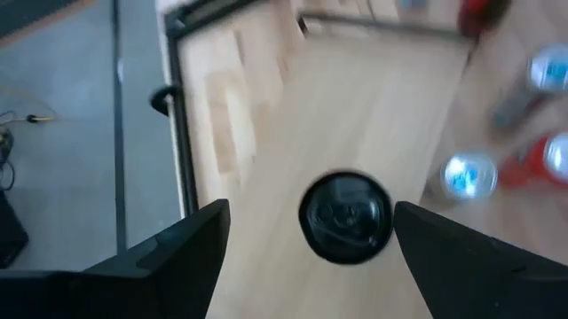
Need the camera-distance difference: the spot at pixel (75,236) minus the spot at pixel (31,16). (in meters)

-0.68 metres

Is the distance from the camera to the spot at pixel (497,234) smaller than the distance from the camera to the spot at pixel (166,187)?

yes

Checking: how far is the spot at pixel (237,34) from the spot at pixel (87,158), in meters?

1.77 metres

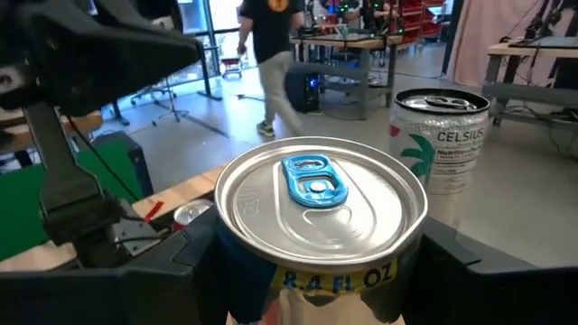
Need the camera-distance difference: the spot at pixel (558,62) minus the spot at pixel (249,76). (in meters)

-2.48 metres

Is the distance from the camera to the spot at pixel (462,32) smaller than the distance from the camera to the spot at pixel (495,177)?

no

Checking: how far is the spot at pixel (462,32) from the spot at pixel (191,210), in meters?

4.61 metres

